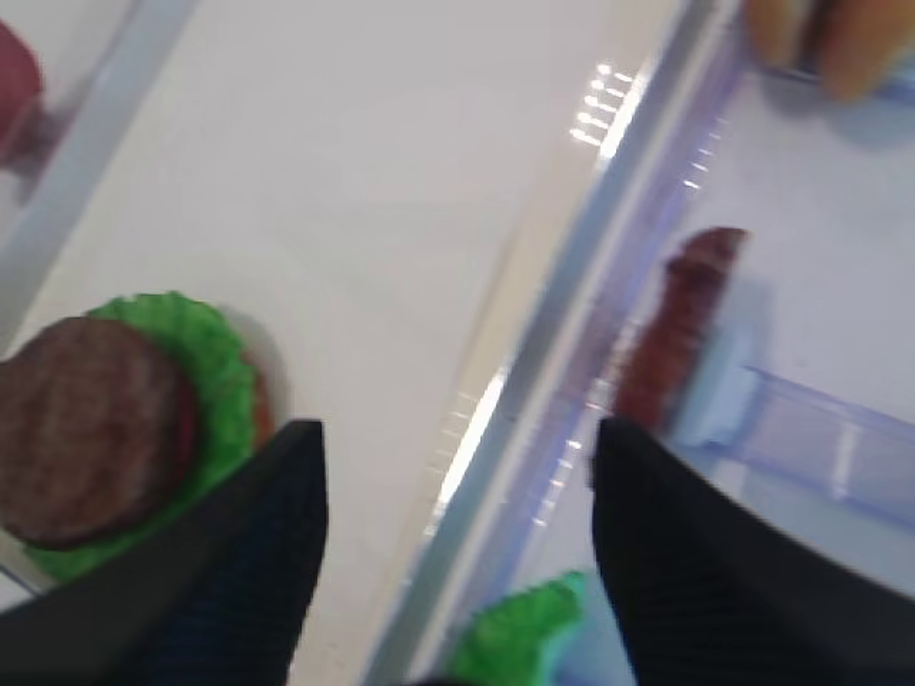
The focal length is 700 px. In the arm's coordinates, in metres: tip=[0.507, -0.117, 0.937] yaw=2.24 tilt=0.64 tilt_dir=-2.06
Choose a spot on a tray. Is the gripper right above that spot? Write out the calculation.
Tray: at (751, 150)
Going straight down, the gripper lands at: (571, 466)
Error right in the image ≈ 0.072 m
Error up in the image ≈ 0.119 m
Image right, in the arm's axes = (cos(yaw), sin(yaw)) = (cos(2.24), sin(2.24)) = (-0.620, 0.784)
Image up, in the arm's axes = (-sin(yaw), cos(yaw)) = (-0.784, -0.620)
Move = error right · image right + error up · image up = 0.072 · (-0.620, 0.784) + 0.119 · (-0.784, -0.620) = (-0.138, -0.017) m
New position = tip + move = (0.507, -0.117) + (-0.138, -0.017) = (0.369, -0.134) m
Length of the move = √((-0.138)² + (-0.017)²) = 0.139 m
Lined up (within 0.02 m)? 0.139 ≥ 0.02, so no
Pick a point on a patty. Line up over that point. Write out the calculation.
Patty: at (96, 403)
Going straight down, the gripper lands at: (571, 466)
Error right in the image ≈ -0.170 m
Error up in the image ≈ 0.022 m
Image right, in the arm's axes = (cos(yaw), sin(yaw)) = (cos(2.24), sin(2.24)) = (-0.620, 0.784)
Image up, in the arm's axes = (-sin(yaw), cos(yaw)) = (-0.784, -0.620)
Move = error right · image right + error up · image up = -0.170 · (-0.620, 0.784) + 0.022 · (-0.784, -0.620) = (0.088, -0.147) m
New position = tip + move = (0.507, -0.117) + (0.088, -0.147) = (0.595, -0.264) m
Length of the move = √(0.088² + (-0.147)²) = 0.171 m
Already lined up (within 0.02 m)? 0.171 ≥ 0.02, so no
